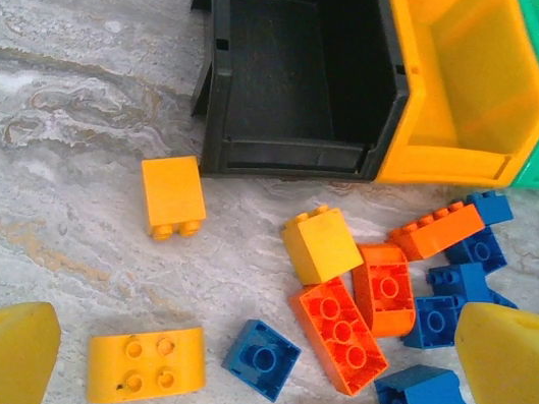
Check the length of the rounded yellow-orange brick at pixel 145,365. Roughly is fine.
Estimated 6 centimeters.

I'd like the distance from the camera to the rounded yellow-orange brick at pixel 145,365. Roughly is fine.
Maybe 21 centimeters.

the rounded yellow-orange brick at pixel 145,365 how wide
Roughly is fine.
It's about 3 centimeters across.

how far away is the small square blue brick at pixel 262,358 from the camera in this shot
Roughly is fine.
23 centimeters.

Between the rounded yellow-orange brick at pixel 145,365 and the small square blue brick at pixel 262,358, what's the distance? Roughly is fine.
7 centimeters

